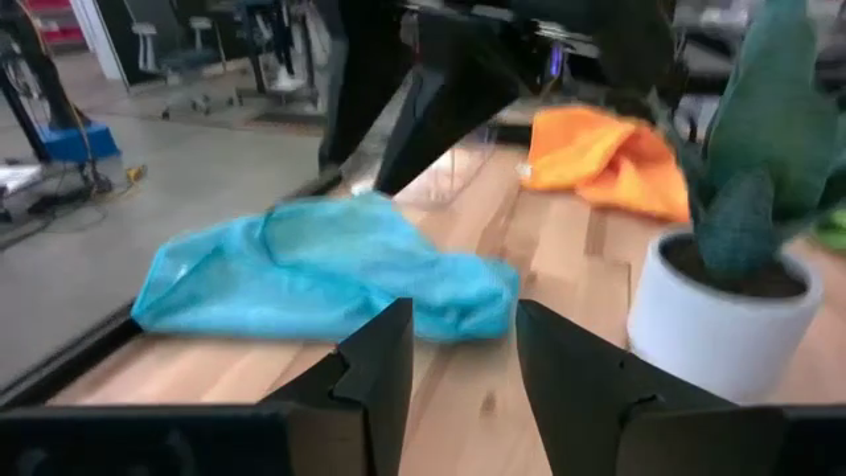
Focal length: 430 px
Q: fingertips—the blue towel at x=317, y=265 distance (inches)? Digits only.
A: 12.1
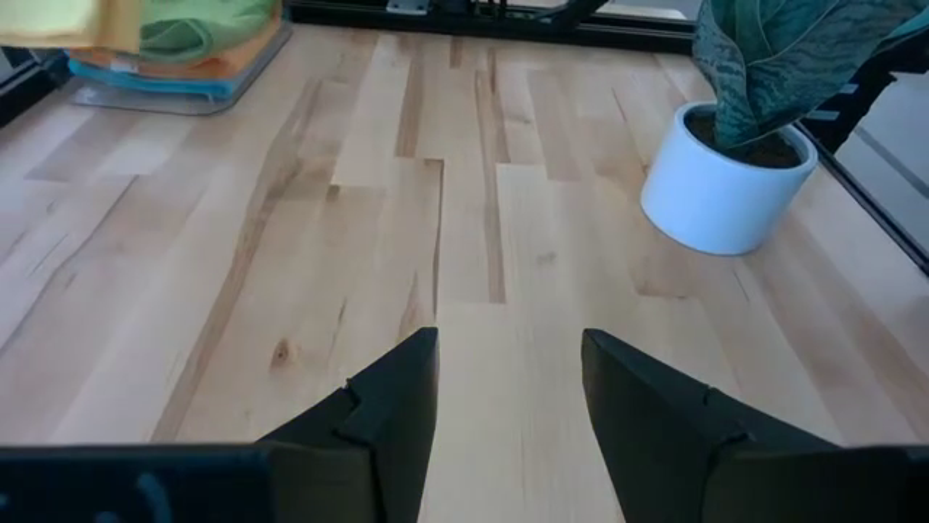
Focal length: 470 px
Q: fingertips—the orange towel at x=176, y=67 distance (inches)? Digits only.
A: 17.5
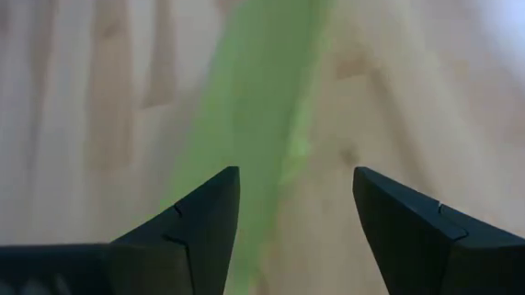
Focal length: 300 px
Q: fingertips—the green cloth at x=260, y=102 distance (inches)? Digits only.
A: 5.9
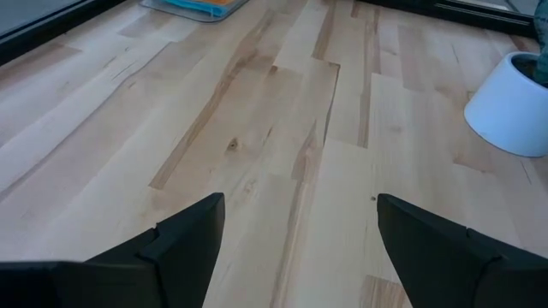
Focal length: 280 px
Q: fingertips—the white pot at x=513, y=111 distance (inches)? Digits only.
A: 12.0
